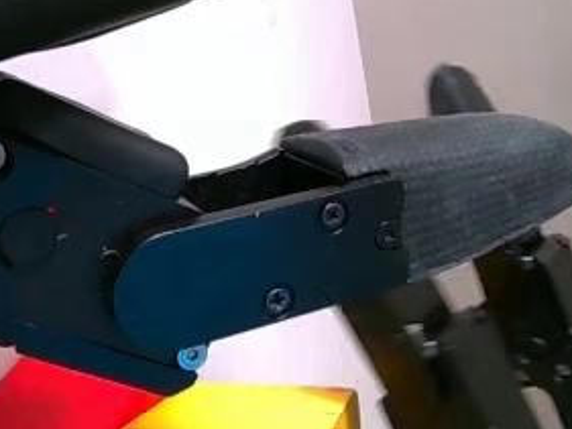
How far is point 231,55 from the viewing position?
0.348 meters

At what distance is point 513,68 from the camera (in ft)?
1.714

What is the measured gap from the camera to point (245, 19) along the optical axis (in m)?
0.364

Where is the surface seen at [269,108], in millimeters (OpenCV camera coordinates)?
(-8, -52, 386)

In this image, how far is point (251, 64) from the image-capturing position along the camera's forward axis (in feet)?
1.204

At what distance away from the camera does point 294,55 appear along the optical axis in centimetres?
42.3

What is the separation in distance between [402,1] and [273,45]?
0.157 m

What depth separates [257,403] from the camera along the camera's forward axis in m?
0.188

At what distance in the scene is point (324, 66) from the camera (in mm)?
466

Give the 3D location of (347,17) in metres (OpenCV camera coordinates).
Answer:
(0.039, -0.128, 0.515)

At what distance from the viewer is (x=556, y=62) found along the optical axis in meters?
0.514

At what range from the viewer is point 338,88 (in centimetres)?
49.4

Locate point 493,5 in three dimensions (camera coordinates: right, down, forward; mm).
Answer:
(130, -132, 507)
